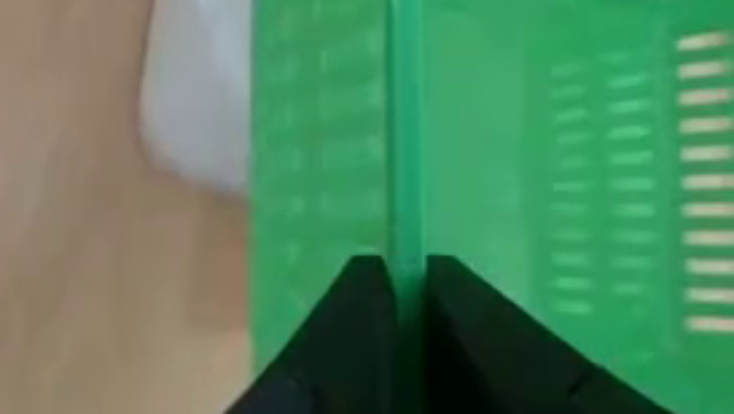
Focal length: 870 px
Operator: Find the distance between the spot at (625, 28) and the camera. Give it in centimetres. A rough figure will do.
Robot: 21
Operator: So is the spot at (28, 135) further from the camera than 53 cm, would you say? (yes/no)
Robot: no
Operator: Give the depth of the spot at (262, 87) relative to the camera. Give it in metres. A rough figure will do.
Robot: 0.15
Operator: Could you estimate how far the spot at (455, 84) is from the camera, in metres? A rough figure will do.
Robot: 0.19
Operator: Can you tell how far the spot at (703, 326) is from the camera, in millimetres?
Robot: 215
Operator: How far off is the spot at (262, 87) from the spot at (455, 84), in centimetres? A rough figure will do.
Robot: 6
